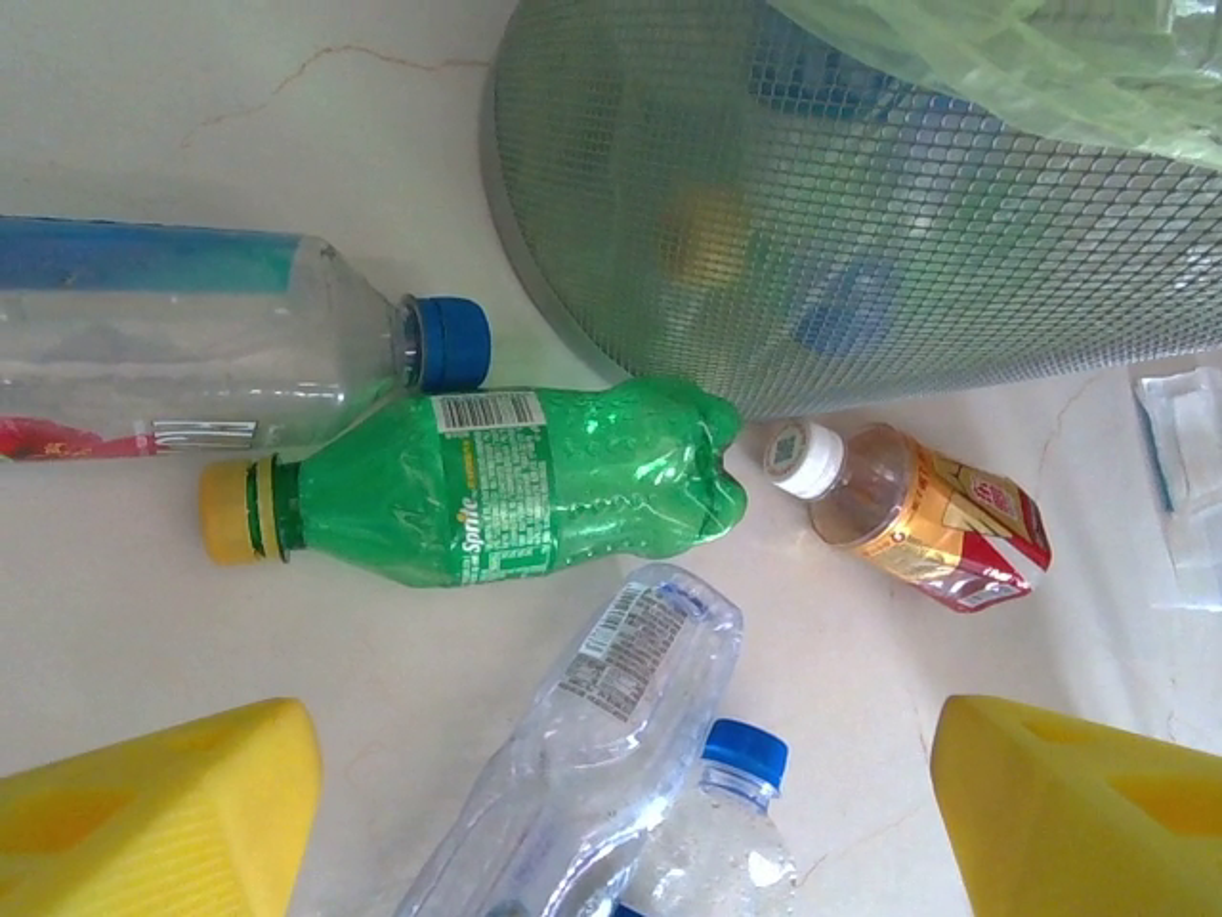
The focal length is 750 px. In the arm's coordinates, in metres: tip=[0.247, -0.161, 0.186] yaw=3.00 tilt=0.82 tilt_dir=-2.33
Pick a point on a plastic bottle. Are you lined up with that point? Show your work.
Plastic bottle: pixel (562, 810)
Where the gripper would land if lowered straight down: (342, 658)
Error right in the picture ≈ 0.056 m
Error up in the picture ≈ -0.044 m
Picture right, in the arm's axes = (cos(yaw), sin(yaw)) = (cos(3.00), sin(3.00)) = (-0.990, 0.141)
Picture up, in the arm's axes = (-sin(yaw), cos(yaw)) = (-0.141, -0.990)
Move = error right × picture right + error up × picture up = 0.056 × (-0.990, 0.141) + (-0.044) × (-0.141, -0.990) = (-0.049, 0.051) m
Target = tip + move = (0.247, -0.161) + (-0.049, 0.051) = (0.198, -0.110) m
Length of the move = √((-0.049)² + 0.051²) = 0.071 m
Lined up (within 0.02 m)? 0.071 ≥ 0.02, so no
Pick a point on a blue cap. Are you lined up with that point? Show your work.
Blue cap: pixel (455, 339)
Where the gripper would land if lowered straight down: (342, 658)
Error right in the picture ≈ 0.019 m
Error up in the picture ≈ 0.095 m
Picture right, in the arm's axes = (cos(yaw), sin(yaw)) = (cos(3.00), sin(3.00)) = (-0.990, 0.141)
Picture up, in the arm's axes = (-sin(yaw), cos(yaw)) = (-0.141, -0.990)
Move = error right × picture right + error up × picture up = 0.019 × (-0.990, 0.141) + 0.095 × (-0.141, -0.990) = (-0.032, -0.091) m
Target = tip + move = (0.247, -0.161) + (-0.032, -0.091) = (0.215, -0.252) m
Length of the move = √((-0.032)² + (-0.091)²) = 0.096 m
Lined up (within 0.02 m)? 0.096 ≥ 0.02, so no
